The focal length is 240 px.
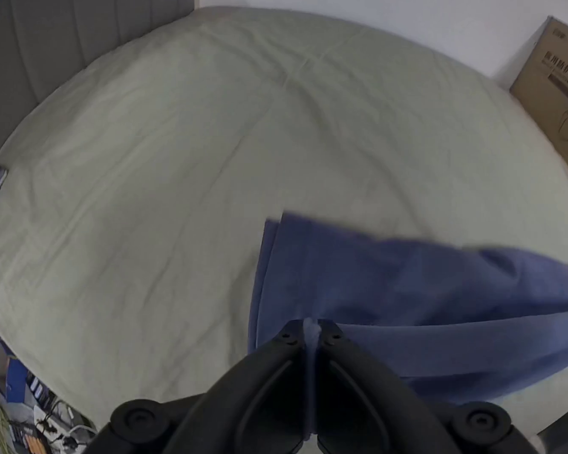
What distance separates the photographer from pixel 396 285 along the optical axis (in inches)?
6.70

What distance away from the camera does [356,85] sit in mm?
350

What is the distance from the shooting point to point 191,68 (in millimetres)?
347

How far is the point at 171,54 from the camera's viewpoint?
15.22 inches

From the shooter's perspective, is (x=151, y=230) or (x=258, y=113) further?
(x=258, y=113)

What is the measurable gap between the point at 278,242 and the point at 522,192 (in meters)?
0.41

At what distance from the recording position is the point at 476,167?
0.904 ft

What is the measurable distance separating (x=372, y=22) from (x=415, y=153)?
866 millimetres

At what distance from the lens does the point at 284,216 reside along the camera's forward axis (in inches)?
8.01

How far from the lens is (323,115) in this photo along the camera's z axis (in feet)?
0.94

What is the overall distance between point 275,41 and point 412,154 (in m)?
0.42

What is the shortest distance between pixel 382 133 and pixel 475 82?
69.0 centimetres

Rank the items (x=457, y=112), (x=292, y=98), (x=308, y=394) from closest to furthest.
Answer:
(x=308, y=394) < (x=292, y=98) < (x=457, y=112)

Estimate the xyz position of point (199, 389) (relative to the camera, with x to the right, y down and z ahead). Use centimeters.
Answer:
(-5.8, 10.5, 13.1)

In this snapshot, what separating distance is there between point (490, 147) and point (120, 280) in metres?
0.56

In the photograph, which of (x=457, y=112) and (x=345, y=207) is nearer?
(x=345, y=207)

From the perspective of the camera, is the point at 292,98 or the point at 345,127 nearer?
the point at 345,127

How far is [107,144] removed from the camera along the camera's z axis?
242 mm

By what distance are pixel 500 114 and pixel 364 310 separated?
2.304 feet

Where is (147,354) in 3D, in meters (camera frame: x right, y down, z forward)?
(-0.097, 0.088, 0.138)

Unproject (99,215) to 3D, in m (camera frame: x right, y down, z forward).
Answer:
(-0.179, -0.009, 0.192)

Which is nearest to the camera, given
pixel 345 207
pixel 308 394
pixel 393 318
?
pixel 308 394

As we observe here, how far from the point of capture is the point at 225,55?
38.1cm
